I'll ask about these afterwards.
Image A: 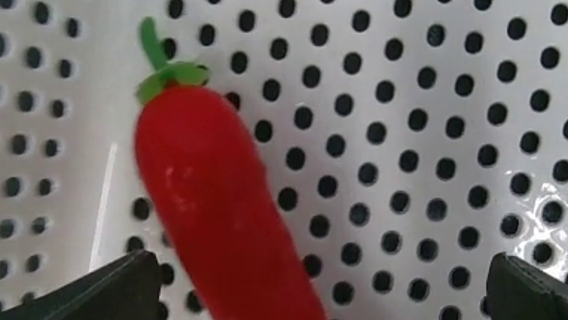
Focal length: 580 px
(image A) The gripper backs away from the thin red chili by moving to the right.
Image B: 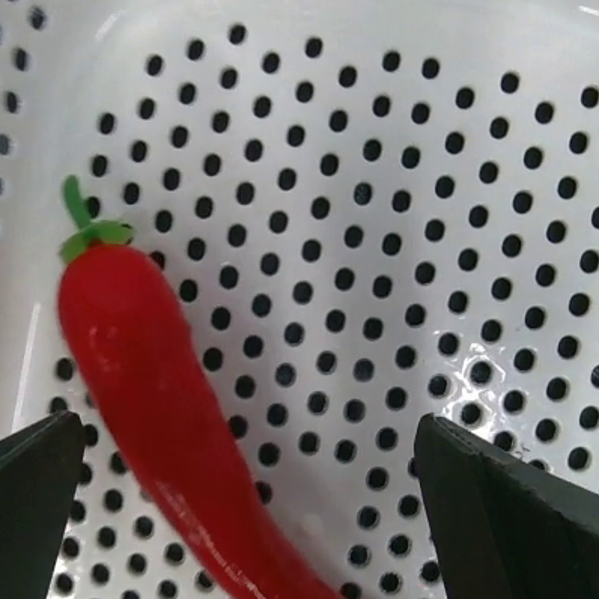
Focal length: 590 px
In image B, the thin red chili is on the left.
